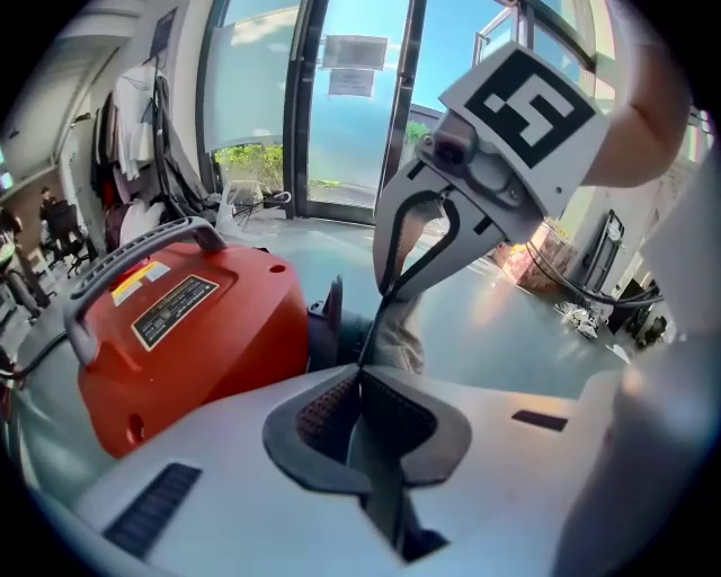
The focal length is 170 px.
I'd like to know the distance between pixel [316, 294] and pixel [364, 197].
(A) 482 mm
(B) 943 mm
B
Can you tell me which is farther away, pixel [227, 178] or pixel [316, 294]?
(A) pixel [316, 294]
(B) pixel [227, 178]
B
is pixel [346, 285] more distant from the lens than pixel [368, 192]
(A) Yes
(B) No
B
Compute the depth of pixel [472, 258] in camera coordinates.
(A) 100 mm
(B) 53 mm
A
